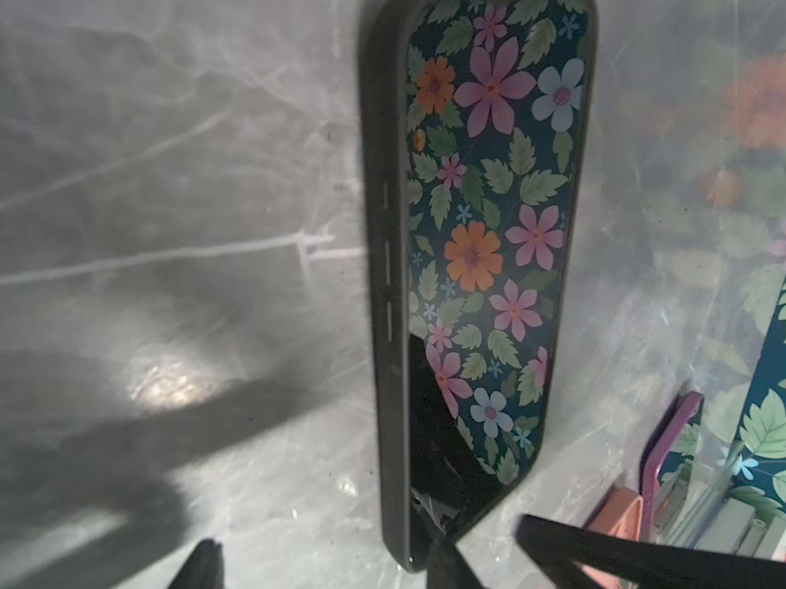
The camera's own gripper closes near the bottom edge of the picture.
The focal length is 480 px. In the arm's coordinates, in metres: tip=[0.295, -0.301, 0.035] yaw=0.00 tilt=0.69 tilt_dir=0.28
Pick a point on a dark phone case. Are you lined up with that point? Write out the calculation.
Dark phone case: at (386, 276)
Where the gripper would land if lowered vertically: (259, 501)
Gap right in the picture ≈ 0.035 m
Gap up in the picture ≈ 0.047 m
Picture right, in the arm's axes = (cos(yaw), sin(yaw)) = (cos(0.00), sin(0.00)) = (1.000, 0.000)
Picture up, in the arm's axes = (-sin(yaw), cos(yaw)) = (0.000, 1.000)
Move = gap right * picture right + gap up * picture up = 0.035 * (1.000, 0.000) + 0.047 * (0.000, 1.000) = (0.035, 0.047) m
New position = tip + move = (0.295, -0.301) + (0.035, 0.047) = (0.330, -0.254) m
Length of the move = sqrt(0.035^2 + 0.047^2) = 0.059 m
Lined up (within 0.02 m)? 0.059 >= 0.02, so no
